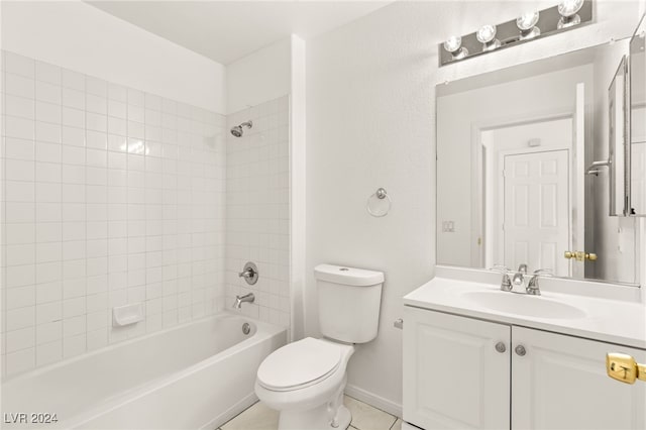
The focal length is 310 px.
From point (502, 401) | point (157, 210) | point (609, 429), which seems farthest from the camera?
point (157, 210)

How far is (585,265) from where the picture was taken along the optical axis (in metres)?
1.30

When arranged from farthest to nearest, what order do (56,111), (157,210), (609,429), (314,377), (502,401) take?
(157,210), (56,111), (314,377), (502,401), (609,429)

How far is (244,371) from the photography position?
6.08ft

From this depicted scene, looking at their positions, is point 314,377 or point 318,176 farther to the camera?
point 318,176

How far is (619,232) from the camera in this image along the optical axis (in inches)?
48.1

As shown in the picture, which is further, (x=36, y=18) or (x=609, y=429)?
(x=36, y=18)

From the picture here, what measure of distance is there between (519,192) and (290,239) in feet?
4.46

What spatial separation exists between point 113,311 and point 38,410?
0.55 m

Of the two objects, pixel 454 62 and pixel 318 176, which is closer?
pixel 454 62

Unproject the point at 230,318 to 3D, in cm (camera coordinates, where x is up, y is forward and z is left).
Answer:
(-79, 237, 71)

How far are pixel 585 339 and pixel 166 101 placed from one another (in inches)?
101

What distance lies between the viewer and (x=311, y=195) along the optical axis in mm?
2201

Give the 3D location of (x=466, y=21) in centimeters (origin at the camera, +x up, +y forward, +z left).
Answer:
(99, 158, -74)

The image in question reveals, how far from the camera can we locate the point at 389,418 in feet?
5.82

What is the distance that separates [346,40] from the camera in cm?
202

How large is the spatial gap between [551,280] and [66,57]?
275 centimetres

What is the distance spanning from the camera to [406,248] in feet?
5.80

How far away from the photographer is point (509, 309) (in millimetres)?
1356

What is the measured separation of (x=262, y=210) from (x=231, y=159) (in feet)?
1.86

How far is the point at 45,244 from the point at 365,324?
1.81m

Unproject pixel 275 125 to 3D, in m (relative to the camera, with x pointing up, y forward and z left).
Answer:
(0.64, 2.21, 0.34)

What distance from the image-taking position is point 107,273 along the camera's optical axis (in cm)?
190
